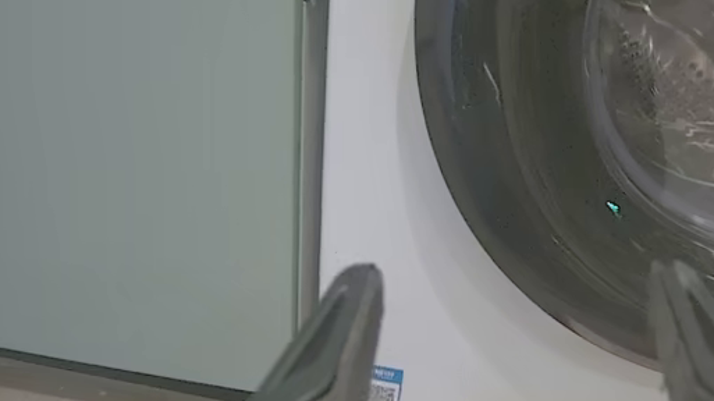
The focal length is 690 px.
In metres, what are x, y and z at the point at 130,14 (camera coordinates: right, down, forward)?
(-0.137, -0.116, 0.472)

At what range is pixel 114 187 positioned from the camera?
1.828 ft

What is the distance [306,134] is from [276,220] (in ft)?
0.263

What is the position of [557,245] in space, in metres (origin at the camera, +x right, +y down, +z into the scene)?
(0.131, 0.031, 0.445)

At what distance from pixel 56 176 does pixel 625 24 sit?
0.420 metres

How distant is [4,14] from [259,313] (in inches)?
10.77

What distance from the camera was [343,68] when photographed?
453 mm

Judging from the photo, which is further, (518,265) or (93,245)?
(93,245)

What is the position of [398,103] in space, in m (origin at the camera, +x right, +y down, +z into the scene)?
(0.027, -0.063, 0.455)

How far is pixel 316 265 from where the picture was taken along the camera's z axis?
0.559 meters

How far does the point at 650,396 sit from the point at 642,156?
223mm

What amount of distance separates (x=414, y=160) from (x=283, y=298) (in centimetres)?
17.7

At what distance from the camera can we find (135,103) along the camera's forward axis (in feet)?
1.671

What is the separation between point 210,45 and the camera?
0.469 metres

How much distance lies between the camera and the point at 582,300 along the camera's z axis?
0.458 m

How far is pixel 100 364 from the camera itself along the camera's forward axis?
0.685 metres

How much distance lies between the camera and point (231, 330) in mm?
618

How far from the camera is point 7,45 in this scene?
1.671 ft

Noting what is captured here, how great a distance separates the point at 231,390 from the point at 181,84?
34.1 cm

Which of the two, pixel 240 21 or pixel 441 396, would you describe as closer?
pixel 240 21

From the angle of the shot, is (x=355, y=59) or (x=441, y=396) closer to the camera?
(x=355, y=59)
